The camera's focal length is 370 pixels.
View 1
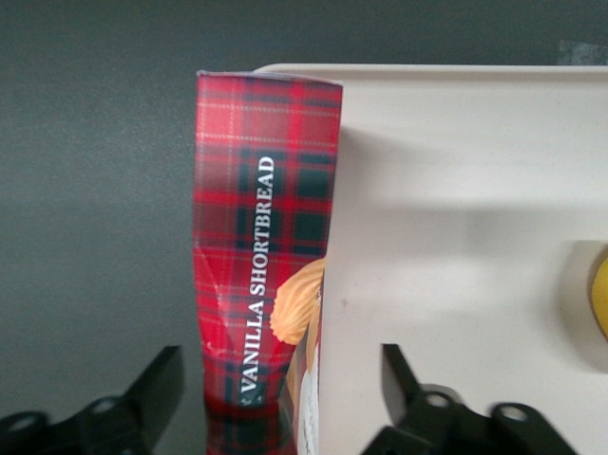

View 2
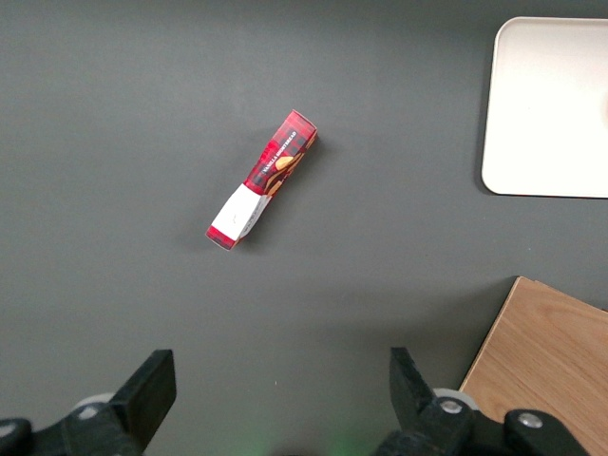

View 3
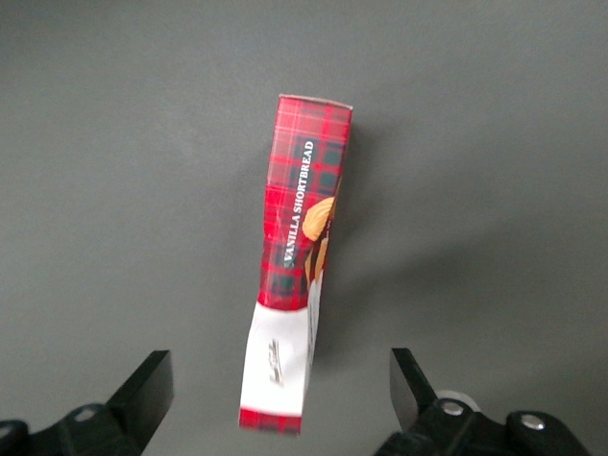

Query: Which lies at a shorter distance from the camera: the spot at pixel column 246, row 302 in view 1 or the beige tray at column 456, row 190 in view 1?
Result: spot at pixel column 246, row 302 in view 1
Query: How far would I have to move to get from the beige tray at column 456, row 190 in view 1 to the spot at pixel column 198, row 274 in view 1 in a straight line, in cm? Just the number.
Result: 15.9
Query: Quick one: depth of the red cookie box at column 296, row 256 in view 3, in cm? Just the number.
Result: 20.3
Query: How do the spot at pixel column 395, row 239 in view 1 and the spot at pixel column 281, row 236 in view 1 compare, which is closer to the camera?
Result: spot at pixel column 281, row 236 in view 1
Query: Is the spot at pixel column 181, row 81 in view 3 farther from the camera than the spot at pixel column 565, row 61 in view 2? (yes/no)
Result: No.
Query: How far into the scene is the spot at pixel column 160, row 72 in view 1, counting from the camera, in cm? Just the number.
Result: 20.0
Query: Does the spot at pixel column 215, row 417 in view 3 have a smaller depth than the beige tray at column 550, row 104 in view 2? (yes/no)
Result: Yes.
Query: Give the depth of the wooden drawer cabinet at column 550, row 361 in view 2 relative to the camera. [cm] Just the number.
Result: 48.6
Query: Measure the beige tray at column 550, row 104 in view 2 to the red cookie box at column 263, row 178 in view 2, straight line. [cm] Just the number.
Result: 46.9
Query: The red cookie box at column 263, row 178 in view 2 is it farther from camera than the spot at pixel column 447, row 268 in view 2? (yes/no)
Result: No.
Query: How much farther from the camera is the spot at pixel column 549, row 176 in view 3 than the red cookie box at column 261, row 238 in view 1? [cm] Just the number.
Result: 19.2
